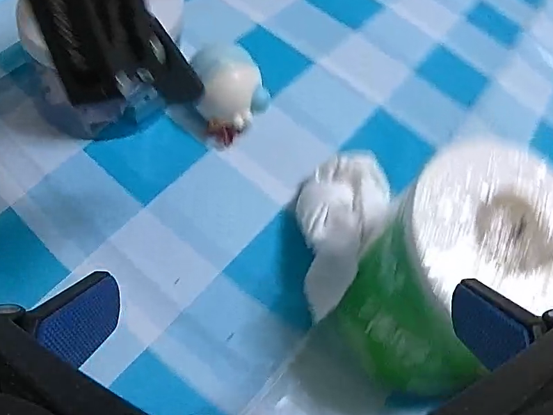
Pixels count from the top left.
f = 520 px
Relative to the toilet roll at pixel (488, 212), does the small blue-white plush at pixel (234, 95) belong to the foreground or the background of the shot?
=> the background
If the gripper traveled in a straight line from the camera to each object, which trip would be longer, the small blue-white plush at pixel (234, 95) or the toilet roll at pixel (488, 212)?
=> the small blue-white plush
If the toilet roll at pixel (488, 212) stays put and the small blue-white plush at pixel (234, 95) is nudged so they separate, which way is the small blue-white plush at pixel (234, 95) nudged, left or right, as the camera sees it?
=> left
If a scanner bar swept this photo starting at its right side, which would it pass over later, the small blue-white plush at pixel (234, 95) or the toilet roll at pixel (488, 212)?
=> the small blue-white plush
